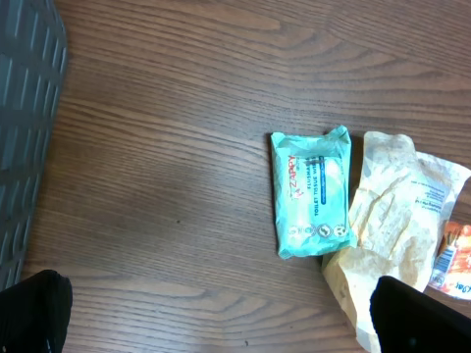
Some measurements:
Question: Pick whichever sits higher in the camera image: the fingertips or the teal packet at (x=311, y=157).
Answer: the teal packet at (x=311, y=157)

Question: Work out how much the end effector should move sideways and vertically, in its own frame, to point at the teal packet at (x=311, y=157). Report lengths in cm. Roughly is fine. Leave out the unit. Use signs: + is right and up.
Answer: (9, -4)

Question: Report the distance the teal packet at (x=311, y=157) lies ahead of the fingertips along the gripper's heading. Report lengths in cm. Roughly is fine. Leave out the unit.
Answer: 21

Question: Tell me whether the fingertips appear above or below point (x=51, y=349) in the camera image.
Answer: above

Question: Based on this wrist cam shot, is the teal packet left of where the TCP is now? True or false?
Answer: false

